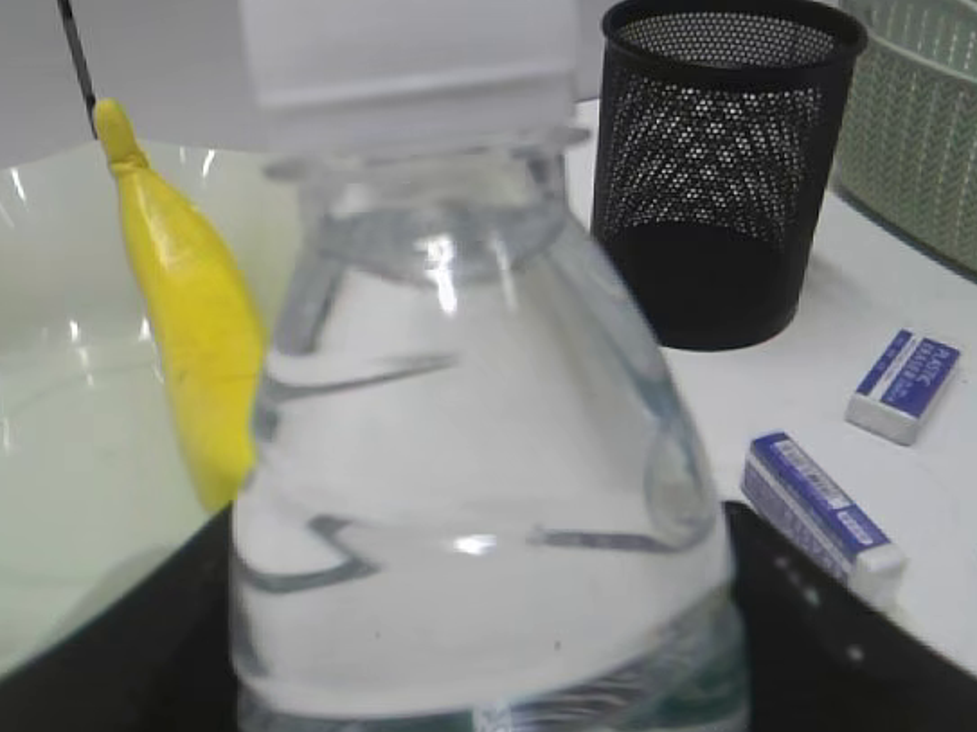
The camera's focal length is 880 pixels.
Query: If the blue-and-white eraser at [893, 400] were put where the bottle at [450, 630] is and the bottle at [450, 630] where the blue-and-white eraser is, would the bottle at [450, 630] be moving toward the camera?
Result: no
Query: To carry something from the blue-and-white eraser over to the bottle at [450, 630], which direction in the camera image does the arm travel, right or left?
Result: left
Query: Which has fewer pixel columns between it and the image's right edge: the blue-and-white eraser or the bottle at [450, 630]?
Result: the blue-and-white eraser
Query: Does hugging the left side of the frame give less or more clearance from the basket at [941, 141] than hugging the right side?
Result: more
